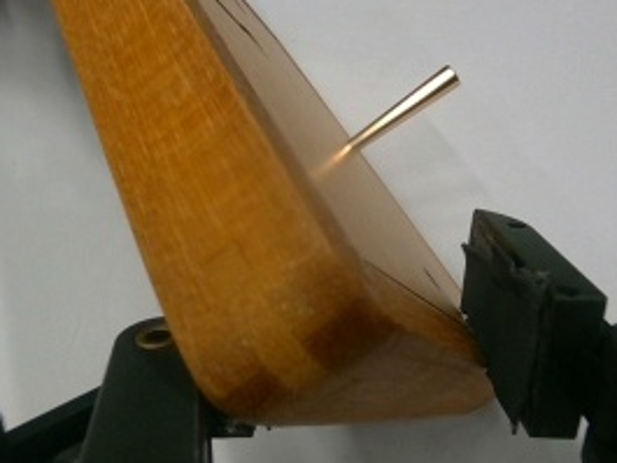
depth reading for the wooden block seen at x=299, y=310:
5.2 cm
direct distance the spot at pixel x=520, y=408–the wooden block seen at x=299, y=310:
4.5 cm
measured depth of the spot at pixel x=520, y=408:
7.5 cm
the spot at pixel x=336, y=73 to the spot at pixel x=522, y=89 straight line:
8.8 cm
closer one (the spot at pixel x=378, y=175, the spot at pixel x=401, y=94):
the spot at pixel x=378, y=175
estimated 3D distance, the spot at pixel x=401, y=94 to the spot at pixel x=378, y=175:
5.3 cm
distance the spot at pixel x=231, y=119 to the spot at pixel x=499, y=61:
22.3 cm
